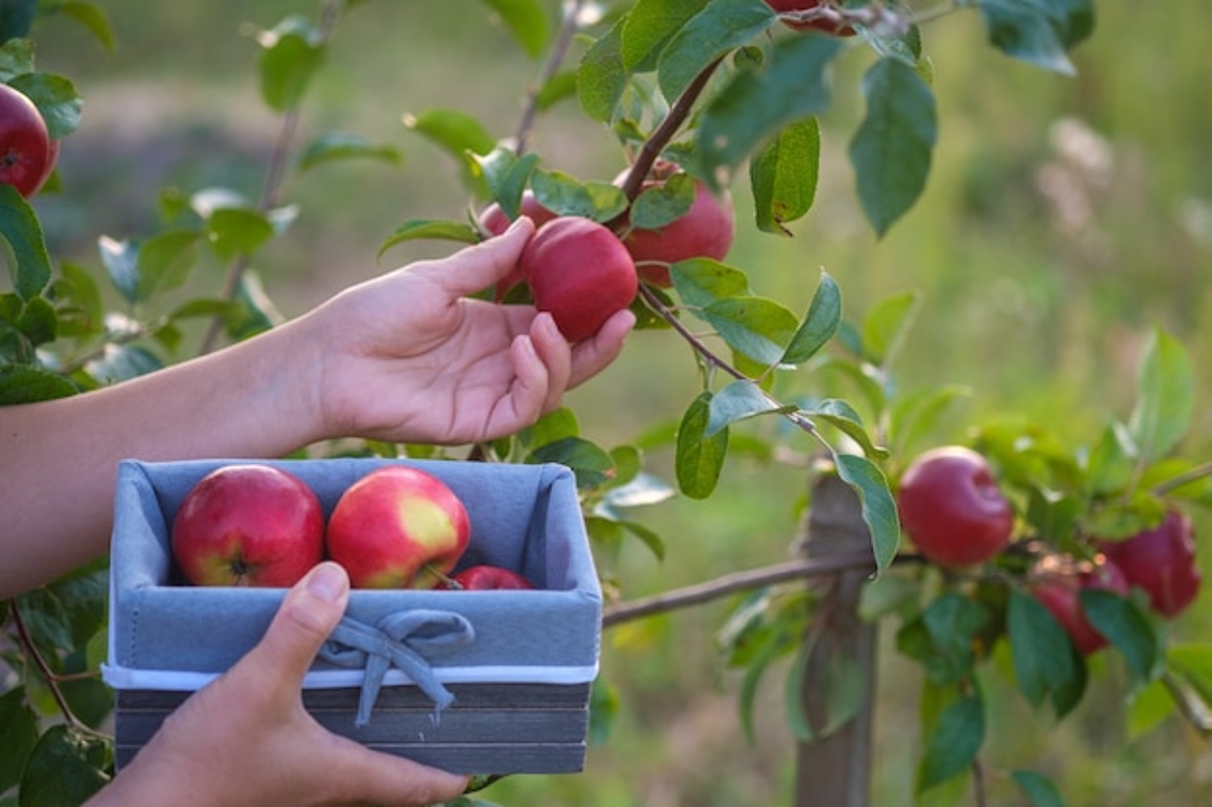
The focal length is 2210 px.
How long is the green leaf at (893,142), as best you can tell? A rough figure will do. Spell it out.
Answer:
Seventy-three millimetres
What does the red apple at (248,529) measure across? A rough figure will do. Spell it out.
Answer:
Seventy-five millimetres
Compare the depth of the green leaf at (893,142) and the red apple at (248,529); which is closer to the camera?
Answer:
The green leaf
